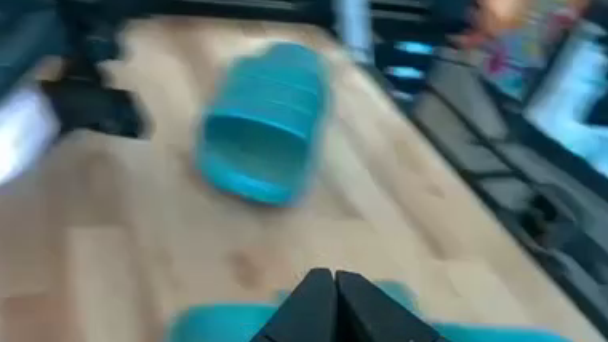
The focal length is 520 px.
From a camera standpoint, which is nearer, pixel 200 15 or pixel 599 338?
pixel 599 338

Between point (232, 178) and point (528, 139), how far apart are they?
2395 mm

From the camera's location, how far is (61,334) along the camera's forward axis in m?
0.281

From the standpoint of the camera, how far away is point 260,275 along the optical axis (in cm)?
35.2

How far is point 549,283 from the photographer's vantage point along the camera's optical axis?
16.62 inches

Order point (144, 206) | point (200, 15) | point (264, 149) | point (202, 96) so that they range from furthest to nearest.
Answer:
point (200, 15)
point (202, 96)
point (264, 149)
point (144, 206)

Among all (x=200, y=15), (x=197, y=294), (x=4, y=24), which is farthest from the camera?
(x=200, y=15)

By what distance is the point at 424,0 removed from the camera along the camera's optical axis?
856 millimetres

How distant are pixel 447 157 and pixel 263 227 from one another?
0.242m

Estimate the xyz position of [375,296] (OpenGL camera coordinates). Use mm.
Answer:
(12, -22, -90)

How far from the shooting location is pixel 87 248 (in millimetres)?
331

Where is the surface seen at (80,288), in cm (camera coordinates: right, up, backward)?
(-13.5, -7.1, -30.7)

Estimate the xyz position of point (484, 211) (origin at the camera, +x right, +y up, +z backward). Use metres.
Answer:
(0.166, -0.038, -0.479)

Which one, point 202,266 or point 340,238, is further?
point 340,238

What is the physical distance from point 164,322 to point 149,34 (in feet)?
1.260

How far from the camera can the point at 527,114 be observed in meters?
2.505

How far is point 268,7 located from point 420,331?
671 millimetres

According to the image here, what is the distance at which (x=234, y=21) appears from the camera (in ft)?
2.219

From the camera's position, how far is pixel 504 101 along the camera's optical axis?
2.592 m

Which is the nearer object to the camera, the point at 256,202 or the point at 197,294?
the point at 197,294

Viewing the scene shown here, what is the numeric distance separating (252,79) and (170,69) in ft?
0.443

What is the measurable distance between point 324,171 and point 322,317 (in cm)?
38.7

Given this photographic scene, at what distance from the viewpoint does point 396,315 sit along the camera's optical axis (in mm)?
80
